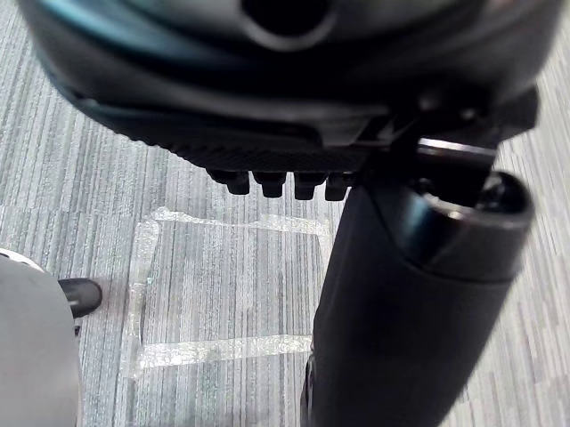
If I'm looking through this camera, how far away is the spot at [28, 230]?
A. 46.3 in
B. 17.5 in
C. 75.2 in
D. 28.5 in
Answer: B.
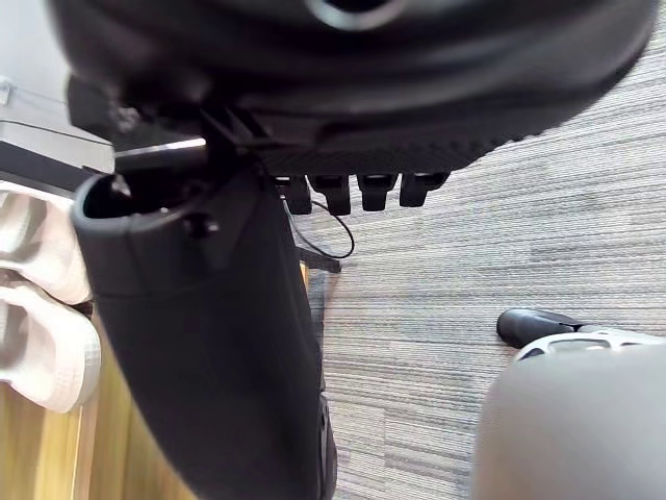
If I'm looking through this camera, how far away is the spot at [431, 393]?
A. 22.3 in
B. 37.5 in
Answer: A.
